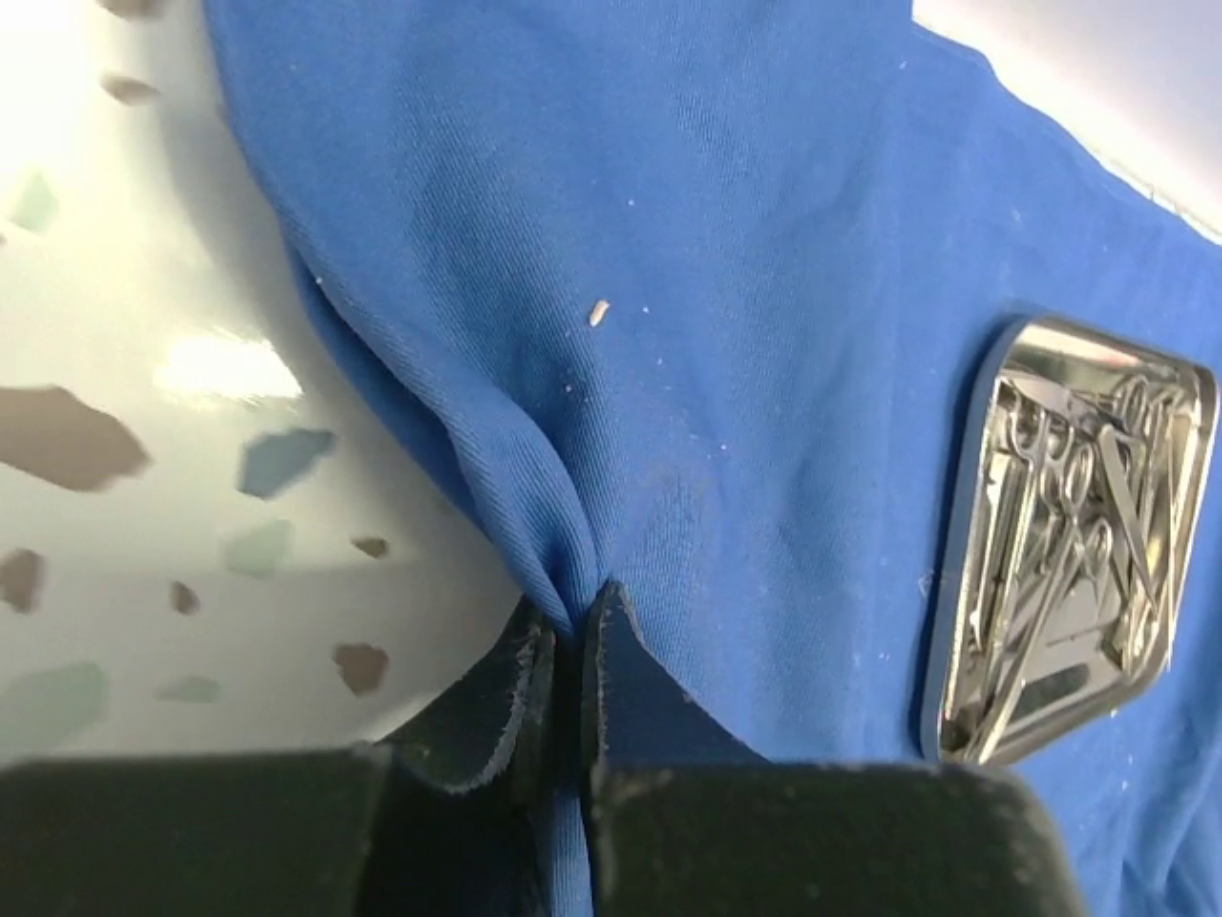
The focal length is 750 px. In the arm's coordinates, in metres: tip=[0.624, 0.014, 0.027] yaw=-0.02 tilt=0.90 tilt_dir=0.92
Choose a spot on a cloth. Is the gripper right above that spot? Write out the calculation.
Cloth: pixel (808, 201)
Spot straight below the gripper: (569, 581)
Gap right in the picture ≈ 0.066 m
Gap up in the picture ≈ 0.082 m
Picture right, in the arm's axes = (cos(yaw), sin(yaw)) = (cos(-0.02), sin(-0.02)) = (1.000, -0.020)
Picture up, in the arm's axes = (-sin(yaw), cos(yaw)) = (0.020, 1.000)
Move = gap right × picture right + gap up × picture up = 0.066 × (1.000, -0.020) + 0.082 × (0.020, 1.000) = (0.068, 0.081) m
Goal = tip + move = (0.624, 0.014) + (0.068, 0.081) = (0.692, 0.095) m
Length of the move = √(0.068² + 0.081²) = 0.106 m
Lined up (within 0.02 m)? 0.106 ≥ 0.02, so no
